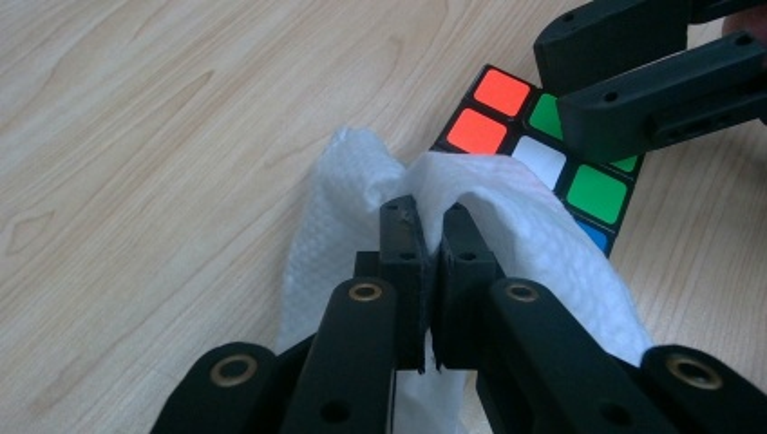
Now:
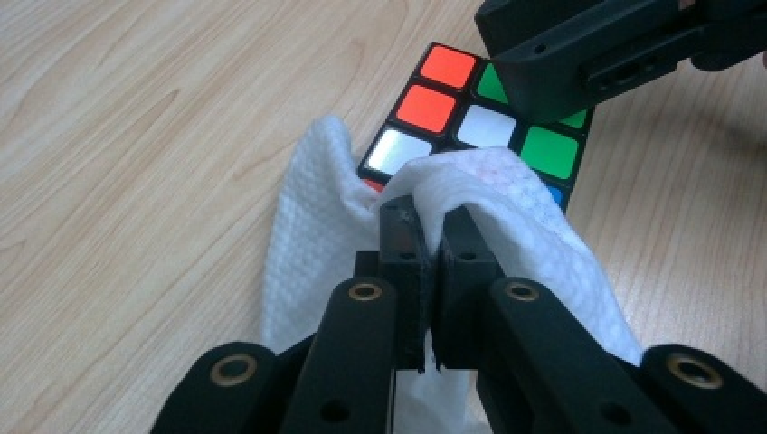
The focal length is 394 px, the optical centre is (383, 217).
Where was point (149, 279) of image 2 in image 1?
[177, 261]
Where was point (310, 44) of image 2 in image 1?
[348, 36]
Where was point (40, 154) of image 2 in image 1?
[71, 125]
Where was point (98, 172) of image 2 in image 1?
[129, 148]
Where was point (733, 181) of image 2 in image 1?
[758, 213]
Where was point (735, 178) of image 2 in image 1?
[760, 210]
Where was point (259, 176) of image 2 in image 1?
[291, 166]
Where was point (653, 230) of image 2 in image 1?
[676, 255]
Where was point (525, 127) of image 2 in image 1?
moved
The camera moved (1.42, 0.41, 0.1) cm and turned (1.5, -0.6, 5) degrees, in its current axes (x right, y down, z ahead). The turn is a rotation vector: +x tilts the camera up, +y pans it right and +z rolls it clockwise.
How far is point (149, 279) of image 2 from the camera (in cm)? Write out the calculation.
Same point in image 1: (177, 261)
Lens distortion: small
With the camera's turn undone = (177, 261) rotated by (-1.5, 0.6, -5) degrees = (186, 289)
Disparity in x = 186 - 149 = 37 px
Pixels from centre = 186 - 383 = -197 px
Depth = (focal length * move right - pixels from centre * move ahead) / disparity = (394 * 1.42 - (-197) * 0.1) / 37 = (559.48 - (-19.7)) / 37 = 579.18 / 37 = 15.7 cm
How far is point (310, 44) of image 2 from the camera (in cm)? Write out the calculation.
Same point in image 1: (348, 36)
Lens distortion: small
With the camera's turn undone = (348, 36) rotated by (-1.5, 0.6, -5) degrees = (338, 52)
Disparity in x = 338 - 310 = 28 px
Pixels from centre = 338 - 383 = -45 px
Depth = (focal length * move right - pixels from centre * move ahead) / disparity = (394 * 1.42 - (-45) * 0.1) / 28 = (559.48 - (-4.5)) / 28 = 563.98 / 28 = 20.1 cm
